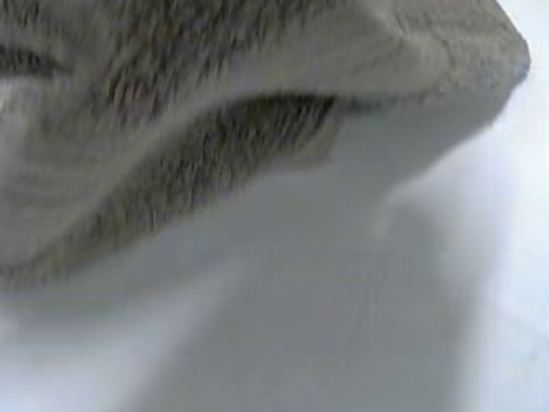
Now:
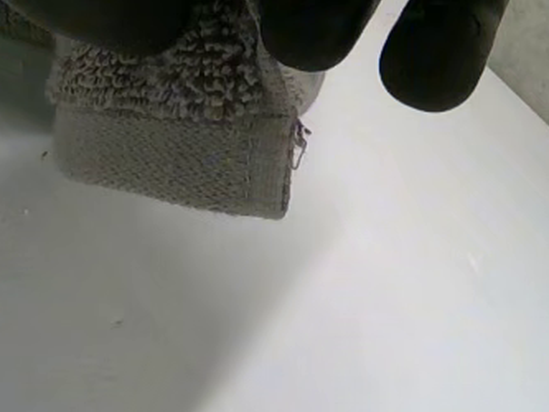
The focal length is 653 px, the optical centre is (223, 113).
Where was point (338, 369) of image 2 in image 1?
out of view
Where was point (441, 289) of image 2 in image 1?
out of view
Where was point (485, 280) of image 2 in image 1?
out of view
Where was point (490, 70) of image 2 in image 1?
out of view
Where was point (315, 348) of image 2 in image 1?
out of view
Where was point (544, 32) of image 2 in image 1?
out of view
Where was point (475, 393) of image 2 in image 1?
out of view
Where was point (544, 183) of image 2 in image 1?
out of view
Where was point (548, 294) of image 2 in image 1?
out of view
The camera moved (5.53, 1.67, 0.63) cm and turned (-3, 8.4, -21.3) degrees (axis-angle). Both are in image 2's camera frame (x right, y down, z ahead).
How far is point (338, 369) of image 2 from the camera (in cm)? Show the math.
Match in image 1: out of view, so can't triangulate
Depth ≈ 20.7 cm
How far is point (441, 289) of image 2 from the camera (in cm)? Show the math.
Match in image 1: out of view, so can't triangulate
Depth ≈ 27.3 cm
